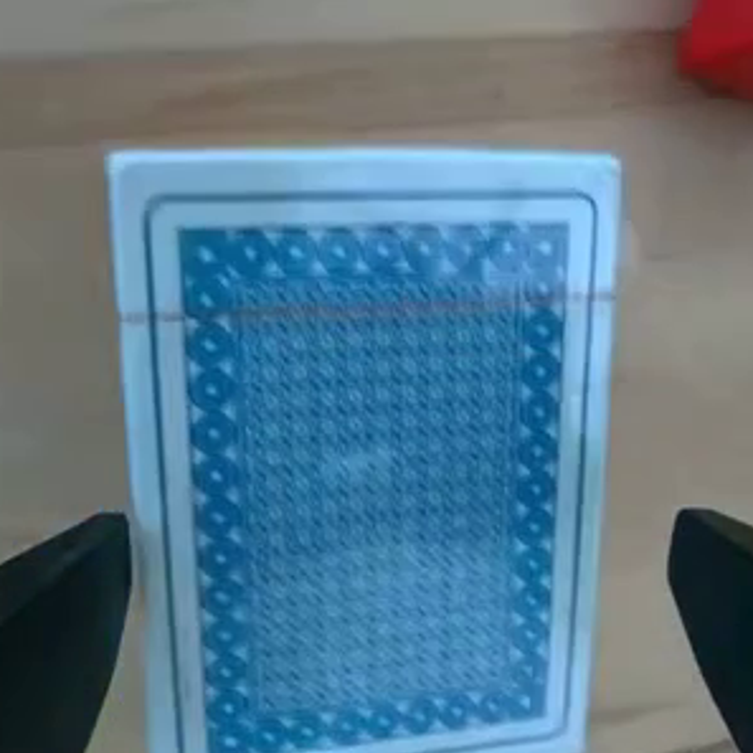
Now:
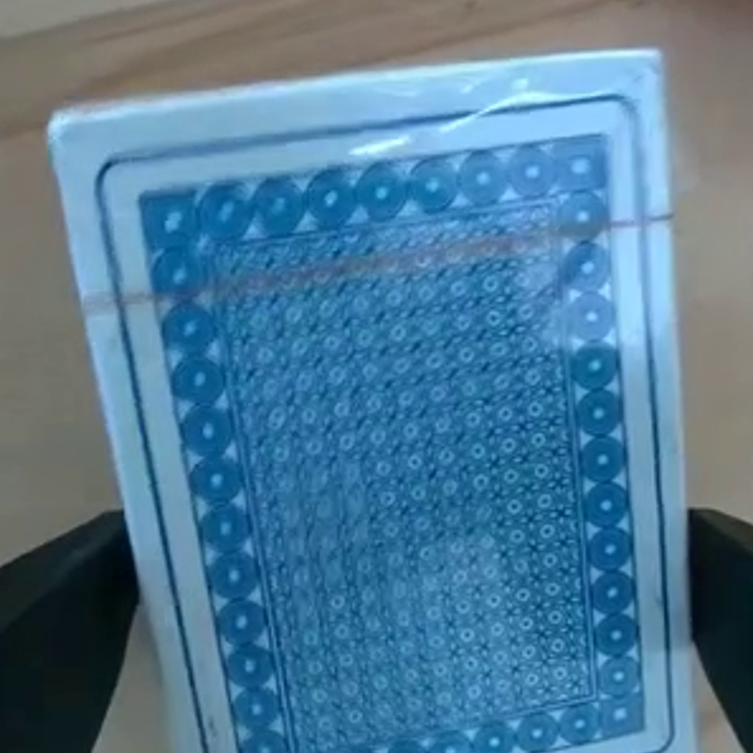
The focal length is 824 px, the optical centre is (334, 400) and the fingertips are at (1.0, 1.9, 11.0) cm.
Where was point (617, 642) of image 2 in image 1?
[530, 641]
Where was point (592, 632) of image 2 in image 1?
[510, 631]
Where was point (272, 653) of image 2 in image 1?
[245, 626]
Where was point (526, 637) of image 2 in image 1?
[457, 631]
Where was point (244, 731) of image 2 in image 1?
[213, 690]
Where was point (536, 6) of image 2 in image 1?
[554, 105]
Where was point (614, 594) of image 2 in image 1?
[532, 601]
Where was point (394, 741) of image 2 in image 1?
[337, 709]
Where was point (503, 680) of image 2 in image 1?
[434, 665]
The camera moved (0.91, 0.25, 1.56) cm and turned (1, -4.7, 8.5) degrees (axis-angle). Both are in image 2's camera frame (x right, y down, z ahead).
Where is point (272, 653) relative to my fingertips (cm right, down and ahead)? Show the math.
In image 1: (245, 626)
Lens distortion: small
Without the rotation = (245, 626) rotated by (-1, 4.7, -8.5) degrees = (348, 646)
Shift in x = 348 − 272 = 76 px
Pixels from centre = 348 − 334 = 14 px
Depth = (focal length × move right − pixels from centre × move ahead) / shift = (824 × 0.91 − 14 × 1.56) / 76 = (749.84 − 21.84) / 76 = 728 / 76 = 9.6 cm
Right of the camera = (x − centre x) × depth / focal length = (272 − 334) × 9.6 / 824 = -0.7 cm
Down from the camera = (y − centre y) × depth / focal length = (653 − 400) × 9.6 / 824 = 2.9 cm
Offset = (right, down, depth) − fingertips = (-0.7, 2.9, 9.6) − (1.0, 1.9, 11.0) = (-1.7, 1.0, -1.4) cm
Would closing now pinch that exact spot? yes
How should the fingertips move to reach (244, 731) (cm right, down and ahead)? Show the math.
In image 1: (213, 690)
Lens distortion: small
Without the rotation = (213, 690) rotated by (-1, 4.7, -8.5) degrees = (326, 714)
Shift in x = 326 − 244 = 82 px
Pixels from centre = 326 − 334 = -8 px
Depth = (focal length × move right − pixels from centre × move ahead) / shift = (824 × 0.91 − (-8) × 1.56) / 82 = (749.84 − (-12.48)) / 82 = 762.32 / 82 = 9.3 cm
Right of the camera = (x − centre x) × depth / focal length = (244 − 334) × 9.3 / 824 = -1.0 cm
Down from the camera = (y − centre y) × depth / focal length = (731 − 400) × 9.3 / 824 = 3.7 cm
Offset = (right, down, depth) − fingertips = (-1.0, 3.7, 9.3) − (1.0, 1.9, 11.0) = (-2.0, 1.8, -1.7) cm
Would closing now pinch that exact spot? maybe
